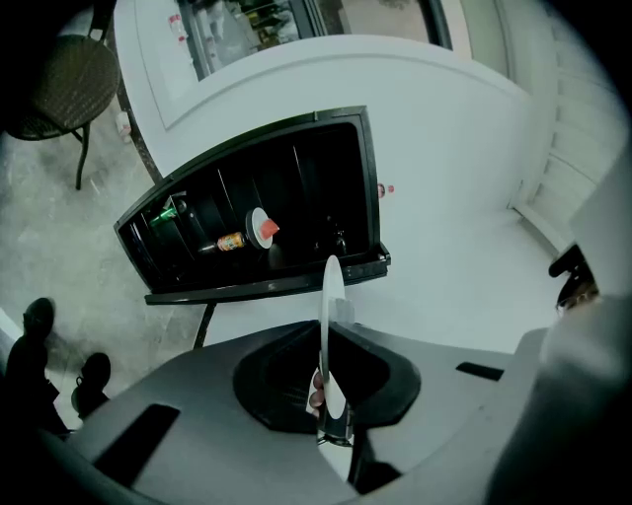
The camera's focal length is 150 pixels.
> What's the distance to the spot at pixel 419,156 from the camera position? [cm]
I'd say 57.2 cm.
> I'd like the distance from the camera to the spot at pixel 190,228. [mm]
576 mm.
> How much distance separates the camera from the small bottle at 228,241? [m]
The camera is 0.525 m from the small bottle at 228,241.
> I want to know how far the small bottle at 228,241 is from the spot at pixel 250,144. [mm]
It's about 387 mm.
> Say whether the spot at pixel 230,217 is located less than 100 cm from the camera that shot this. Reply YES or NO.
YES.
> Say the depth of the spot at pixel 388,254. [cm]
I'd say 36.0 cm.
